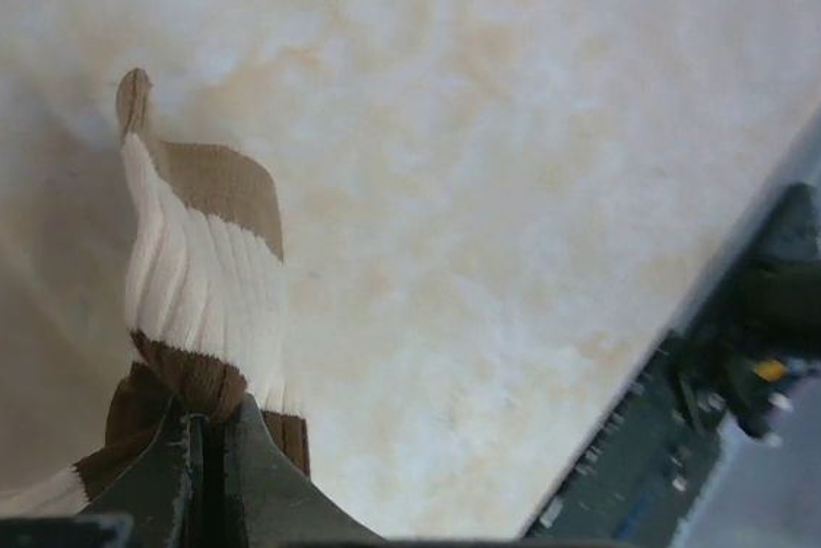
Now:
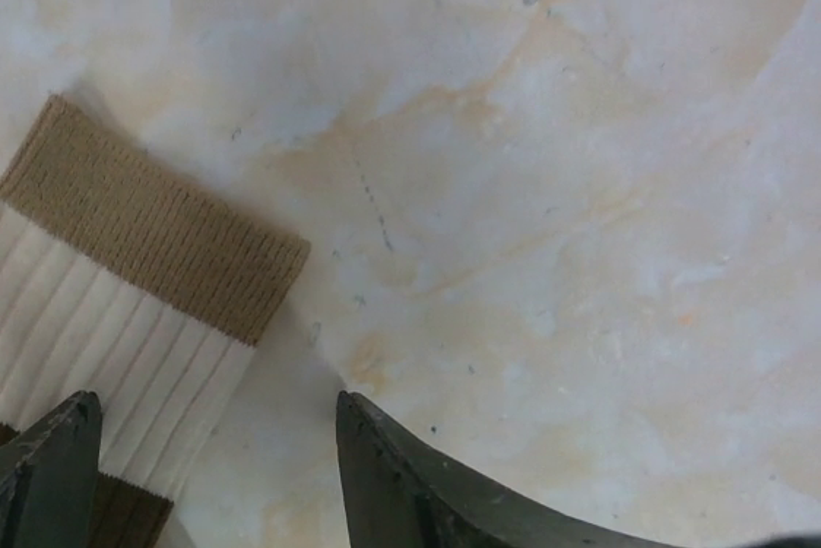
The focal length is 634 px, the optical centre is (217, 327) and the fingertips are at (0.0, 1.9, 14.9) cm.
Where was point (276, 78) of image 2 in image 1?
[200, 32]
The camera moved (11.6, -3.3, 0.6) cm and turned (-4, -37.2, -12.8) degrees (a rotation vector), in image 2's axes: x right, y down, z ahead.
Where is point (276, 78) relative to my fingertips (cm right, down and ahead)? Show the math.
Same point in image 1: (200, 32)
Lens distortion: small
Corrected for the turn = (200, 32) rotated by (4, 37.2, 12.8) degrees = (786, -57)
Parallax in x = 786 - 276 = 510 px
Pixels from centre = 786 - 217 = 569 px
Depth = (focal length * move right - pixels from centre * move ahead) / parallax = (634 * 11.6 - 569 * 0.6) / 510 = (7354.4 - 341.4) / 510 = 7013 / 510 = 13.8 cm
Right of the camera = (x - centre x) * depth / focal length = (276 - 217) * 13.8 / 634 = 1.3 cm
Down from the camera = (y - centre y) * depth / focal length = (78 - 327) * 13.8 / 634 = -5.4 cm
Offset = (right, down, depth) - fingertips = (1.3, -5.4, 13.8) - (0.0, 1.9, 14.9) = (1.3, -7.3, -1.1) cm
If I closed now, would that point be between the fingertips? no
